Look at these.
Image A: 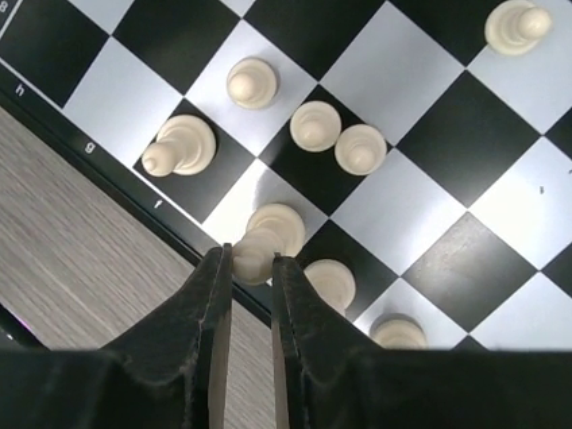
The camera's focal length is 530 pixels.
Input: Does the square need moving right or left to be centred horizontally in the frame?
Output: left
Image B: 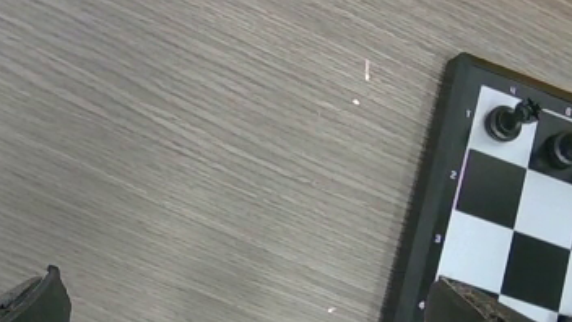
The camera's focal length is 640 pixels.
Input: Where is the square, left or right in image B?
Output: right
